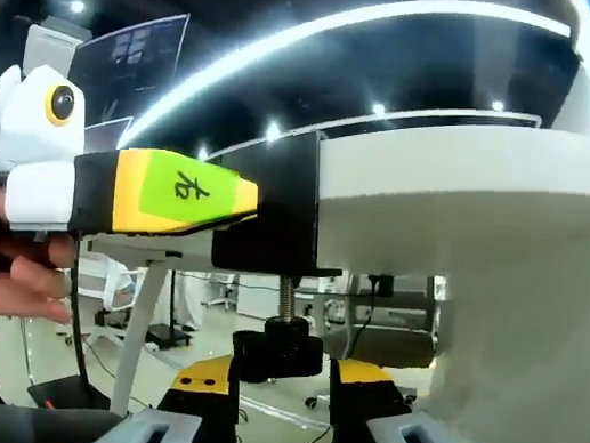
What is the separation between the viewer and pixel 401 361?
29.59 inches

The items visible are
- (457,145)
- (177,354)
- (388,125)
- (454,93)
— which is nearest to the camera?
(457,145)

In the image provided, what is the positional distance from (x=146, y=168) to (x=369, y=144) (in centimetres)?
7.2

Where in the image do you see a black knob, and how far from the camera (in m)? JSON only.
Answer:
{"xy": [277, 352], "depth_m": 0.095}

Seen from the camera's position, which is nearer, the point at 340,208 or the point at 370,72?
the point at 340,208

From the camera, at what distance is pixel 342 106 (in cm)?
306.4

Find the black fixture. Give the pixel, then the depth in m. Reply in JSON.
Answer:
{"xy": [273, 212], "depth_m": 0.088}

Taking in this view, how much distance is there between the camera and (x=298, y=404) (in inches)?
38.02

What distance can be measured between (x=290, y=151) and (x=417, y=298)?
1.242 metres

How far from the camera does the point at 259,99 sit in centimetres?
306.7

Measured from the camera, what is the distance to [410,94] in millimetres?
2589

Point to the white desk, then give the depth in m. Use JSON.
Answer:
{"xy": [458, 184], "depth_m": 0.062}

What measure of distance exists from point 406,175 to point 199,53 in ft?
10.321

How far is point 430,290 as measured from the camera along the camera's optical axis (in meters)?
1.045

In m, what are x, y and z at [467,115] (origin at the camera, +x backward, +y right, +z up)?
(-2.351, 2.257, 1.441)

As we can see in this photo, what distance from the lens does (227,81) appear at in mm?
2719

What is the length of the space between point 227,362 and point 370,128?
369.1cm

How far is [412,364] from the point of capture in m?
0.720

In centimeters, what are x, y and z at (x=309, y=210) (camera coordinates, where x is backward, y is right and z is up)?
(-8.3, 0.5, 0.4)

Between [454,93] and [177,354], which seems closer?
[177,354]
